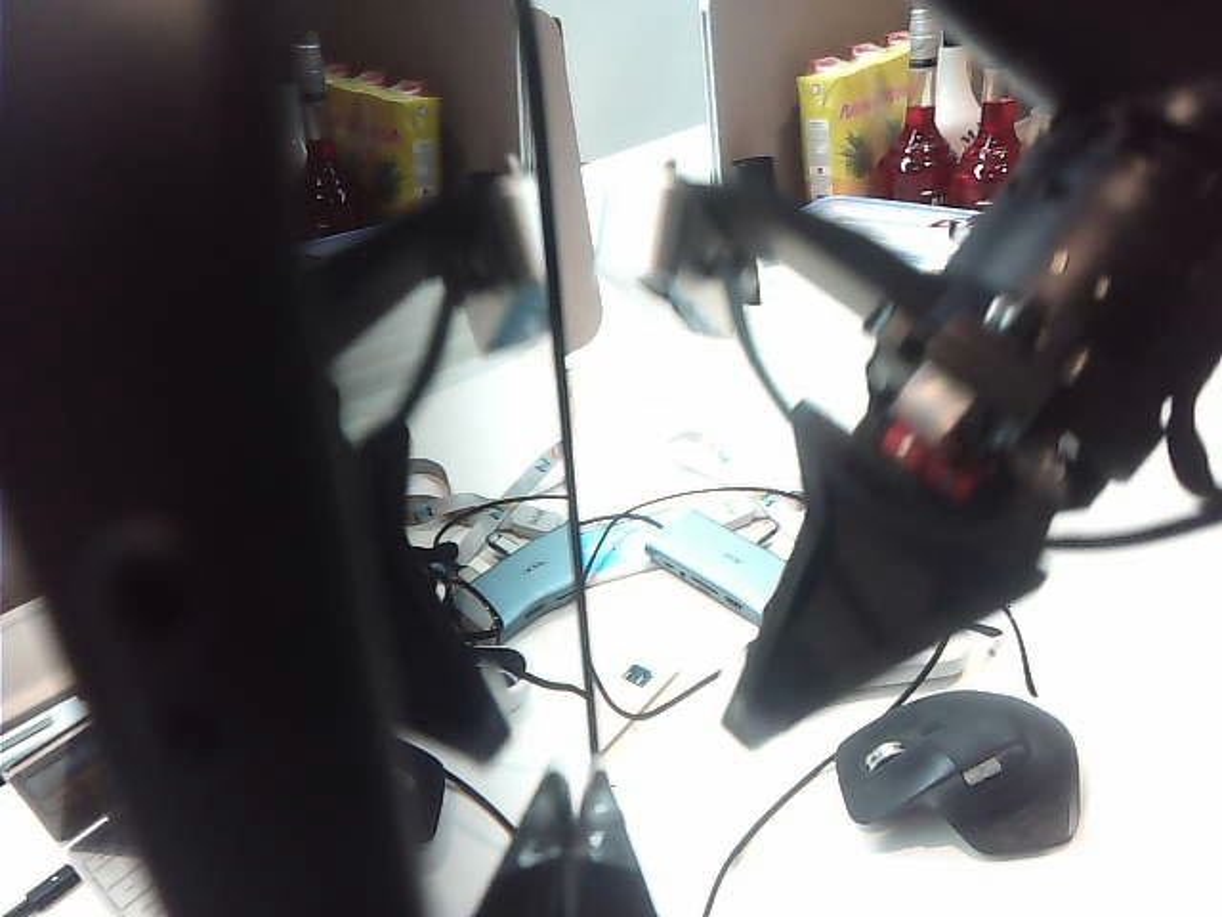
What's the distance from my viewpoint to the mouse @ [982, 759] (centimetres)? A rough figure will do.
about 41 centimetres
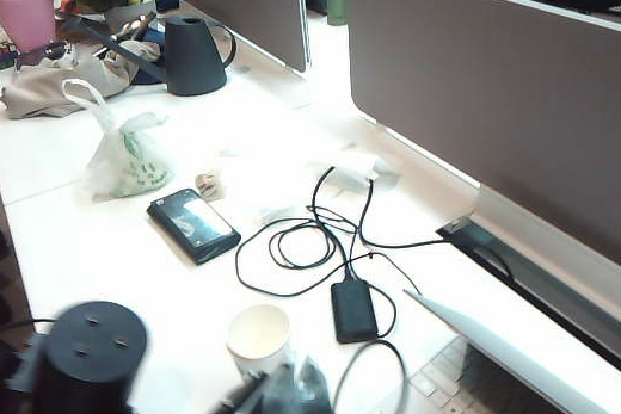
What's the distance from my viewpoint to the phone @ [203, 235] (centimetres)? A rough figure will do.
about 85 centimetres
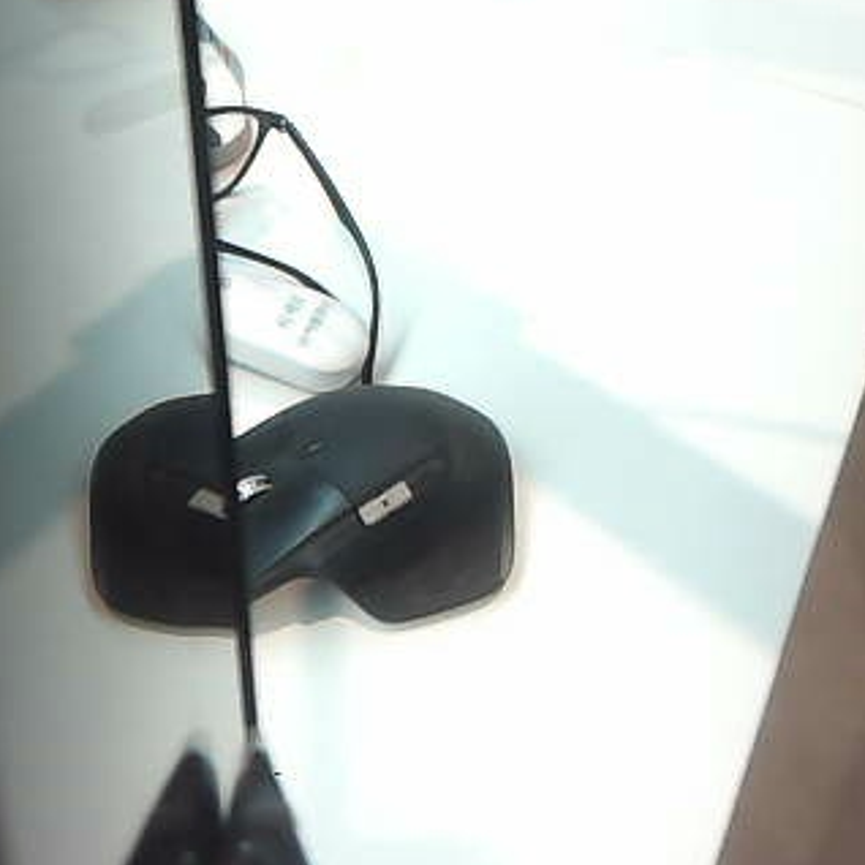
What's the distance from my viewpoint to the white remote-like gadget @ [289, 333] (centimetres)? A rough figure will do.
about 45 centimetres
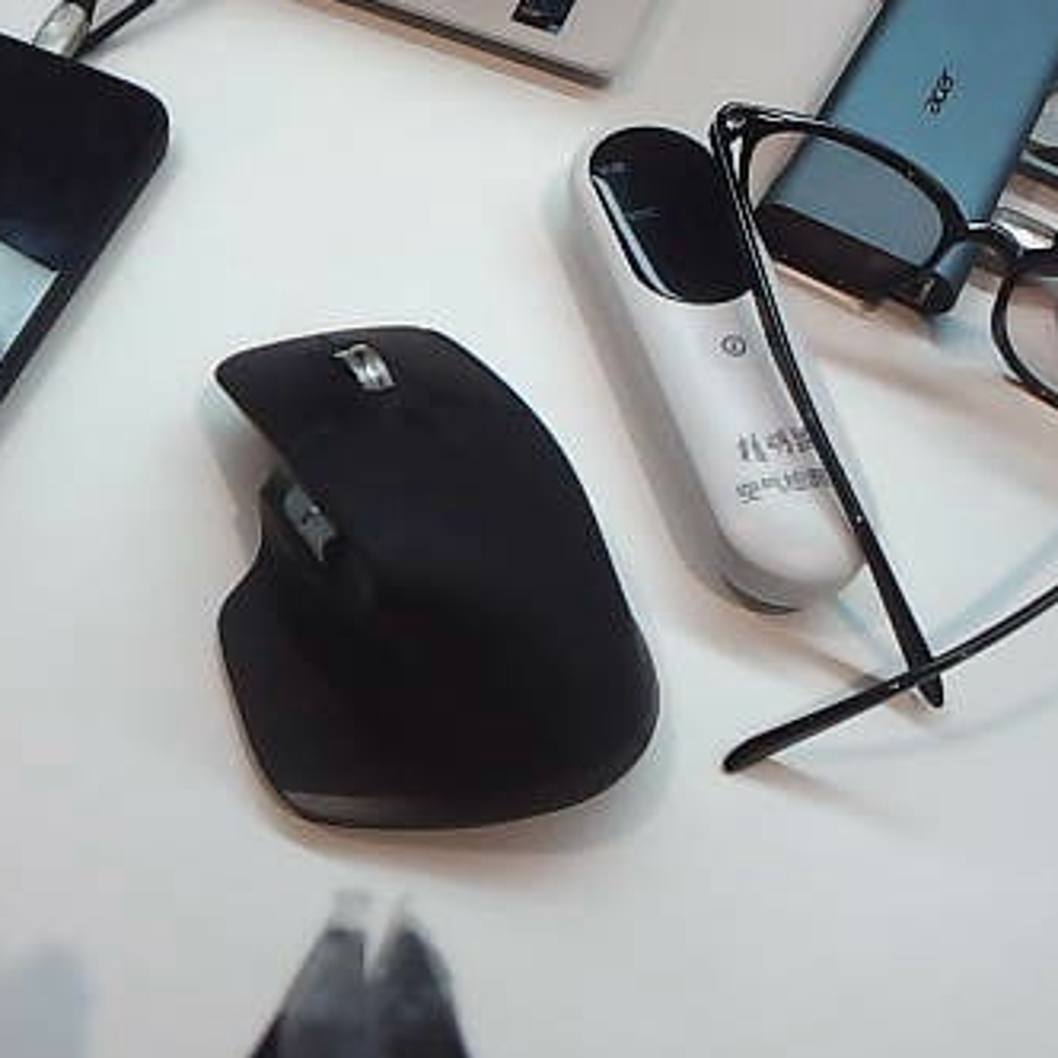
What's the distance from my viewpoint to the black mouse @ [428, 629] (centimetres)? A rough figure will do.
about 26 centimetres
